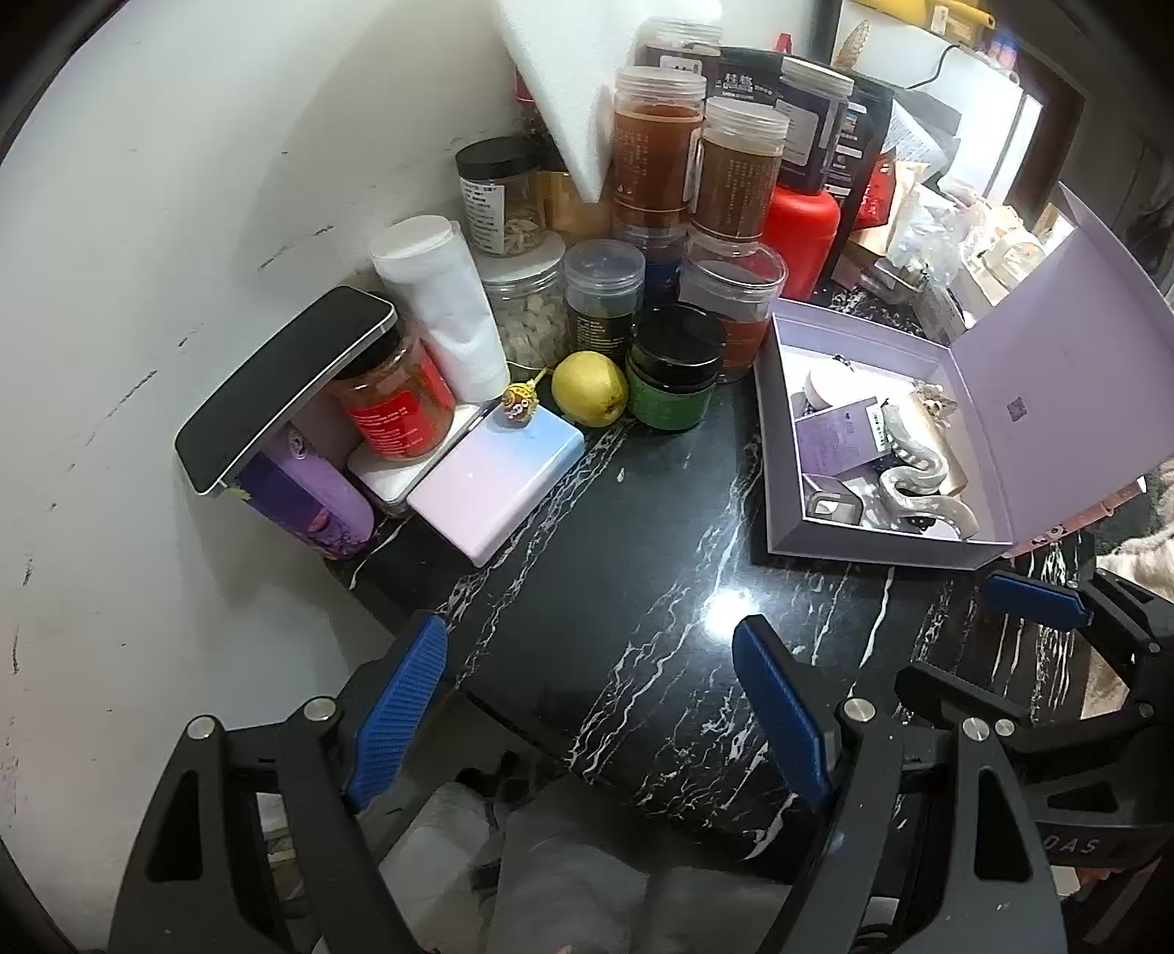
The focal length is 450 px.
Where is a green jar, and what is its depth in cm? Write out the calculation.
Location: (679, 343)
Opposite edges: (627, 355), (717, 378)
Size in the image = √((717 − 627)² + (378 − 355)²) = 93 px
Real size ≈ 6.5 cm
Depth = focal length × real size / size in the image = 450 × 6.5 / 93 = 31.5 cm
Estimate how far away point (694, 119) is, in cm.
20.3
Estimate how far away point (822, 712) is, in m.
0.071
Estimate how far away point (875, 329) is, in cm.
34.9
